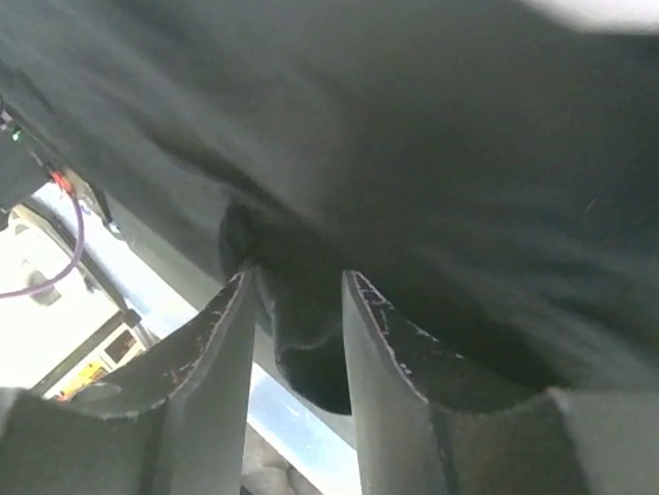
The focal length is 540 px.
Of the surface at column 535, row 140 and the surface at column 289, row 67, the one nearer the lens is the surface at column 535, row 140.
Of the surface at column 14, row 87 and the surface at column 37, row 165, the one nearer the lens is the surface at column 14, row 87.
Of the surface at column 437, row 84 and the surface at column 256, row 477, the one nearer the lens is the surface at column 437, row 84.
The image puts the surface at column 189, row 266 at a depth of 0.392 m.
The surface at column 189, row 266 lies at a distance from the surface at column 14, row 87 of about 0.175 m.
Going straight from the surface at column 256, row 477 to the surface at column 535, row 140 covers 1.053 m.
